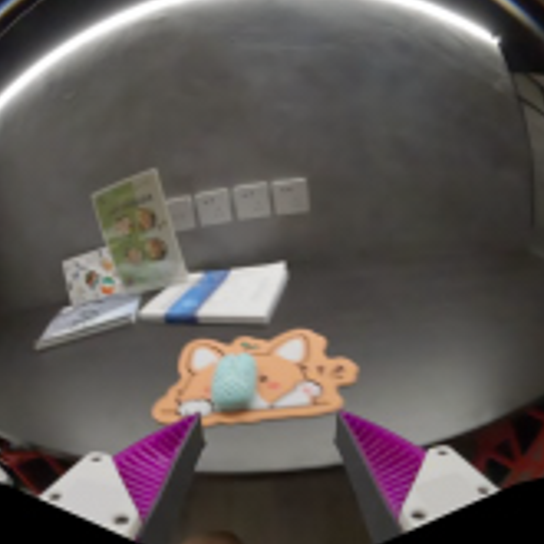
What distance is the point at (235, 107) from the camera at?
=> About 66.4 cm
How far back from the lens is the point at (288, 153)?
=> About 71.2 cm
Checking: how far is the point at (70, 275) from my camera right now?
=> About 75.0 cm
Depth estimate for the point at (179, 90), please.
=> About 63.8 cm
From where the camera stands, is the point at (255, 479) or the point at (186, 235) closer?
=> The point at (255, 479)
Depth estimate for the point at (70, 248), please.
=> About 78.1 cm
